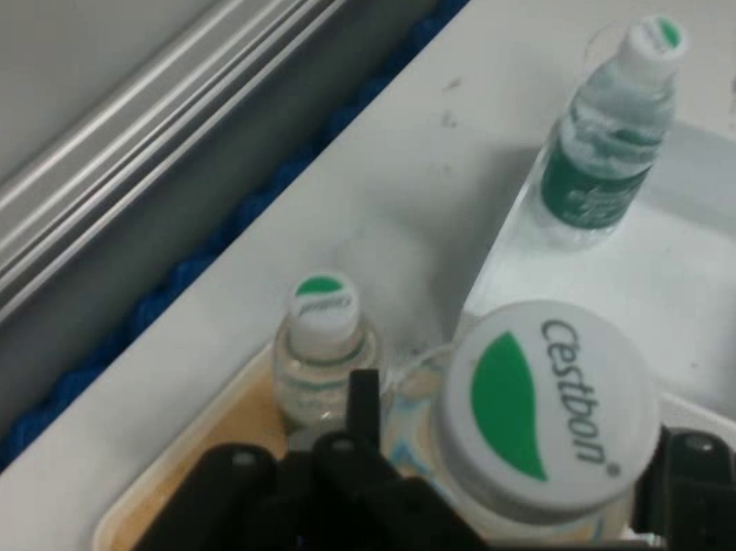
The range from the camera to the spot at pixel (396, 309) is 23 in.
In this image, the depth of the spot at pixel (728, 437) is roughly 18 in.
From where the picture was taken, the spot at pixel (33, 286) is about 26 in away.
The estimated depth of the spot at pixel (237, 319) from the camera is 22 in.
